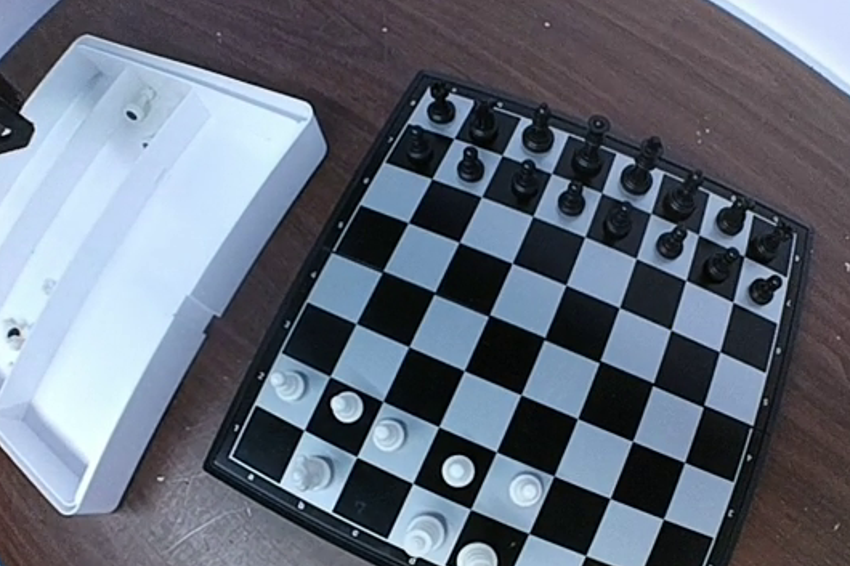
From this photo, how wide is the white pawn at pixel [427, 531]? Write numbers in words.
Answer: two centimetres
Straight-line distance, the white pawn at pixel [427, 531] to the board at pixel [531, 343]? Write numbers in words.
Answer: eleven centimetres
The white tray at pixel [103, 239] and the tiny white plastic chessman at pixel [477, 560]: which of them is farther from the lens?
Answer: the white tray
